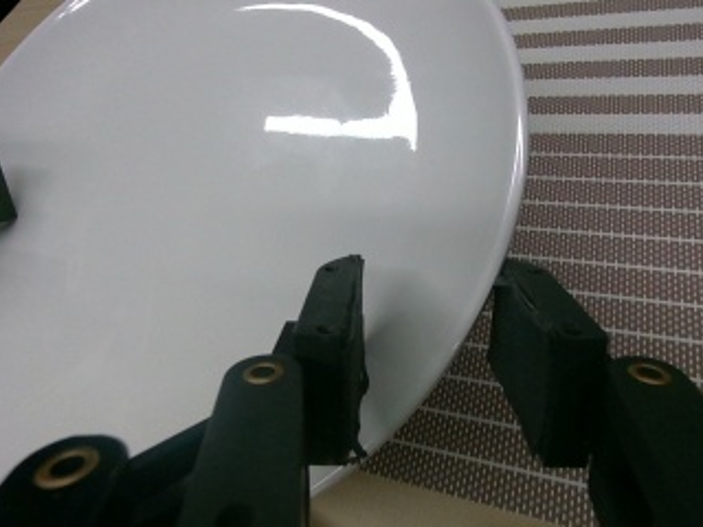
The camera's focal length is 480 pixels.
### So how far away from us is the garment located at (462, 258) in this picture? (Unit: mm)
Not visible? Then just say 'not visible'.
not visible

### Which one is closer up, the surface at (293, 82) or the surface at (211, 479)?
The surface at (211, 479)

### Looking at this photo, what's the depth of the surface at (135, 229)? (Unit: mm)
161 millimeters

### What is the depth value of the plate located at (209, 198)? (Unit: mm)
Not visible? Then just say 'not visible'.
152 millimeters

